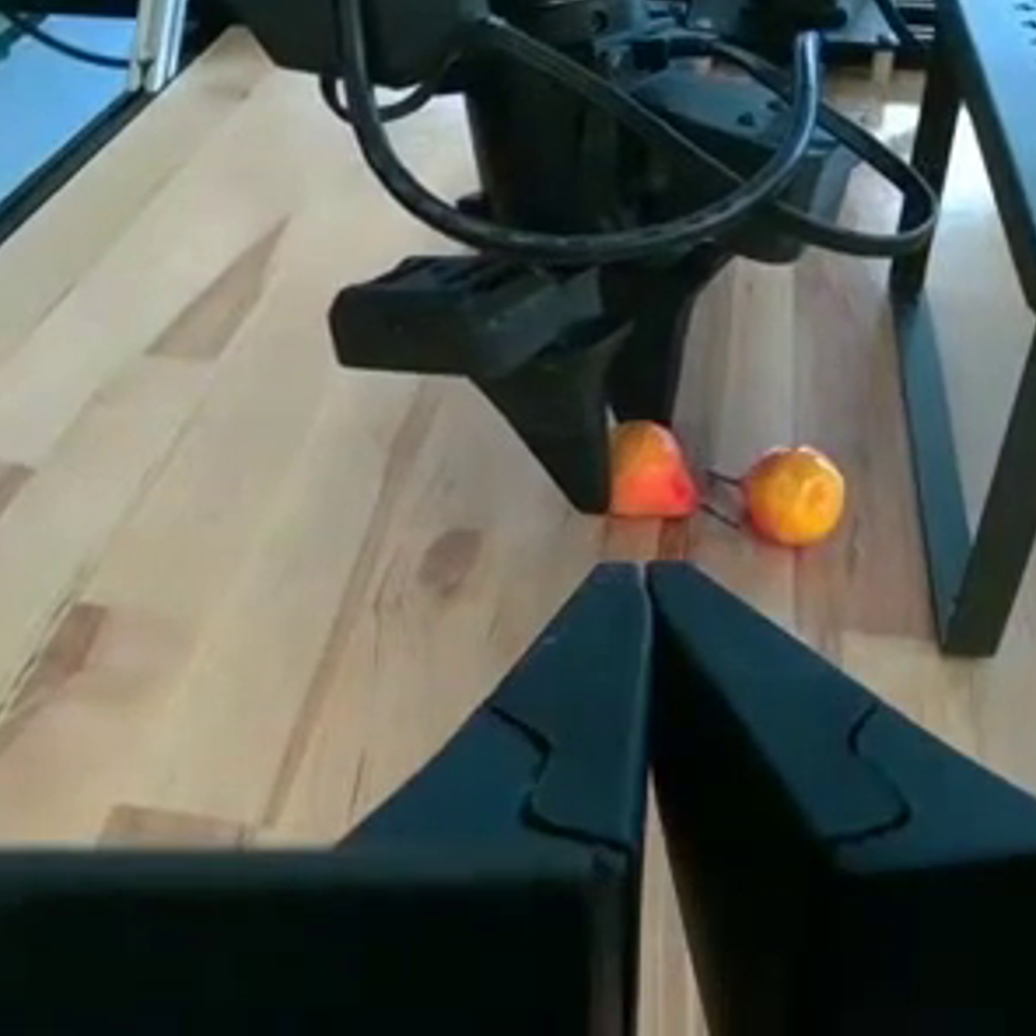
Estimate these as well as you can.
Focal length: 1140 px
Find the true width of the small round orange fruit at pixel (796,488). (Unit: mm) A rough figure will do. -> 31mm
